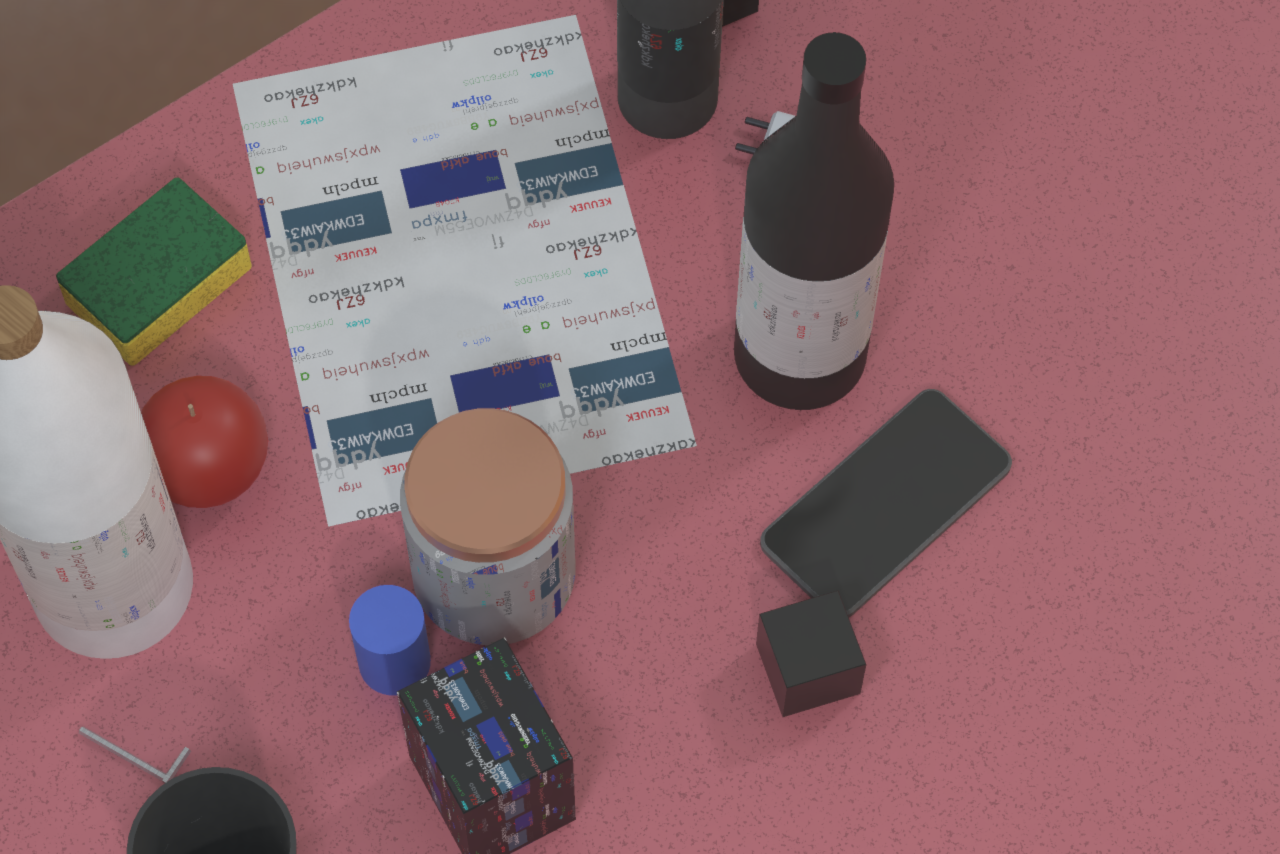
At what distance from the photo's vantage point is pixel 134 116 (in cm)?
228.2

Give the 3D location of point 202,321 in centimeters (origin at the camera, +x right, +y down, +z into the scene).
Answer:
(-25.0, -6.0, 166.3)

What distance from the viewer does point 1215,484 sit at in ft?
5.318

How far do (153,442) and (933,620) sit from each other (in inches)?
17.04

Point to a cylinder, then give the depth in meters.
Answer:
(389,638), 1.513 meters

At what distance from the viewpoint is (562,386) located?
64.77 inches

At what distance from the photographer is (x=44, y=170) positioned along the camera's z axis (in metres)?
2.260

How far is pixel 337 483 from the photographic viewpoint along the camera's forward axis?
1618mm

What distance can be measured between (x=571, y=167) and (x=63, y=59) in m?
0.611

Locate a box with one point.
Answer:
(488, 752)

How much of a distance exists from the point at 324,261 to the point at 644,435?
0.216m

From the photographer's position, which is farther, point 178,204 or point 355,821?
point 178,204

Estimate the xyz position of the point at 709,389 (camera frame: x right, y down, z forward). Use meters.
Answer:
(0.039, -0.021, 1.645)

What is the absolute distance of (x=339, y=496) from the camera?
161.5 cm

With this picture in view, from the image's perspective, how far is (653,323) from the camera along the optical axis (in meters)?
1.663

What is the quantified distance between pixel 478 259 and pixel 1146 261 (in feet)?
1.268

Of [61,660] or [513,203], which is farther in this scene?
[513,203]

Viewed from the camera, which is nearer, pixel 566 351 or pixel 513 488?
pixel 513 488

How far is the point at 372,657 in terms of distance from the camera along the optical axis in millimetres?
1517
